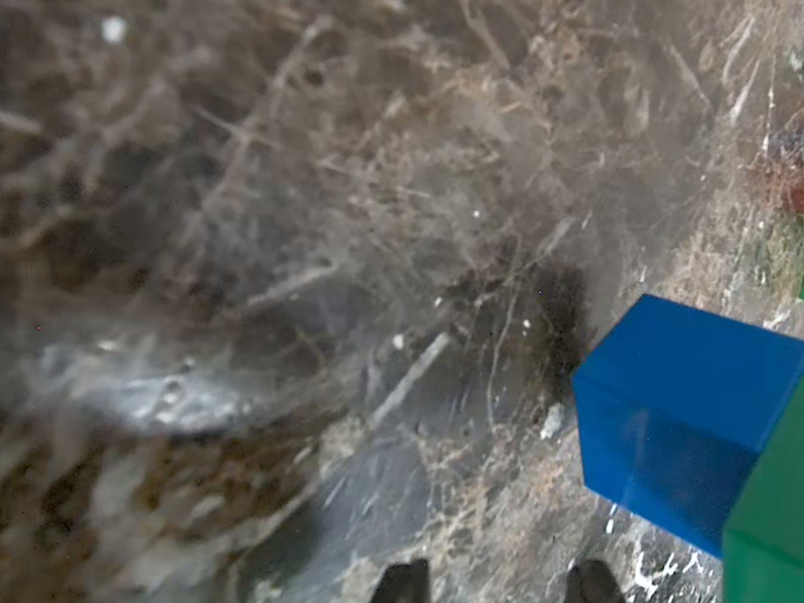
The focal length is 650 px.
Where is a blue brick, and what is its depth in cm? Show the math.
Position in the image: (685, 384)
Opposite edges: (626, 508), (716, 315)
Apparent size = √((716 - 626)² + (508 - 315)²) = 213 px
Physical size ≈ 4.3 cm
Distance = focal length · physical size / apparent size = 650 · 4.3 / 213 = 13.1 cm
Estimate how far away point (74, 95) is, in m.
0.062
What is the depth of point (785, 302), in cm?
29.6
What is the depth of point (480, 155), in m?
0.110
